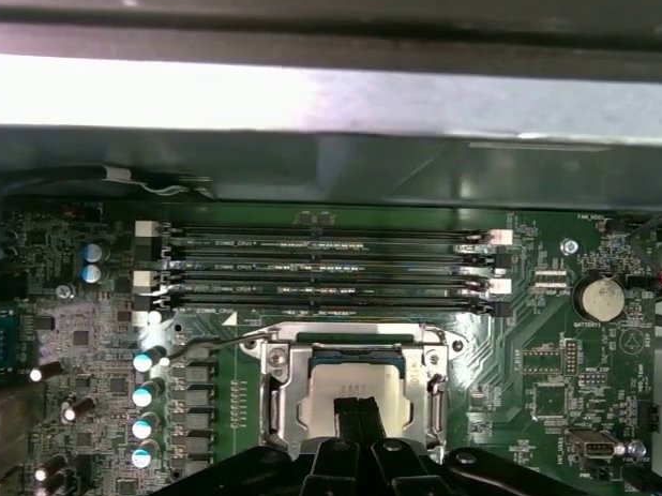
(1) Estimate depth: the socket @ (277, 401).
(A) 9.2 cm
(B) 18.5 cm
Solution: (B)
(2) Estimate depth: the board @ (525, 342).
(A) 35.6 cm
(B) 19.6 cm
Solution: (B)
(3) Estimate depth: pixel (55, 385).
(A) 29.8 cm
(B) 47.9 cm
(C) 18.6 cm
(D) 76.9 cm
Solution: (C)
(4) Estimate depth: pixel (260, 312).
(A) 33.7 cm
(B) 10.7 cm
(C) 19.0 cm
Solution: (C)
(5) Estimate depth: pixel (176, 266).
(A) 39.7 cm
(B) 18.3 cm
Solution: (B)
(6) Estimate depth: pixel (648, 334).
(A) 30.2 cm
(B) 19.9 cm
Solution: (B)
